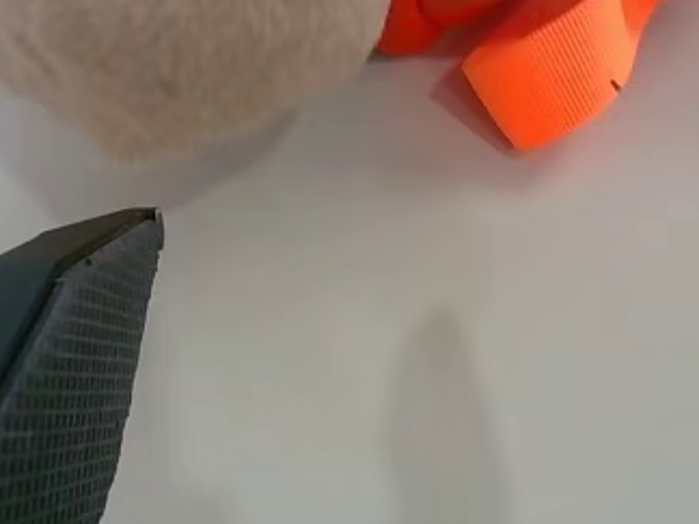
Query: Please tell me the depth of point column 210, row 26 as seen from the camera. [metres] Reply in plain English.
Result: From where the picture was taken, point column 210, row 26 is about 0.130 m away.
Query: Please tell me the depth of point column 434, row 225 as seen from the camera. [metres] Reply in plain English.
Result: From where the picture was taken, point column 434, row 225 is about 0.196 m away.
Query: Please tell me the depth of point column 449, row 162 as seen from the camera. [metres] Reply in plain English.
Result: From where the picture was taken, point column 449, row 162 is about 0.204 m away.
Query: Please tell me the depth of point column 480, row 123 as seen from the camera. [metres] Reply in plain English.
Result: From where the picture was taken, point column 480, row 123 is about 0.209 m away.
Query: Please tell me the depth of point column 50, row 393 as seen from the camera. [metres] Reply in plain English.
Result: From where the picture was taken, point column 50, row 393 is about 0.073 m away.
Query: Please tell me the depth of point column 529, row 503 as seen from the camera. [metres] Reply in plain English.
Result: From where the picture was taken, point column 529, row 503 is about 0.169 m away.
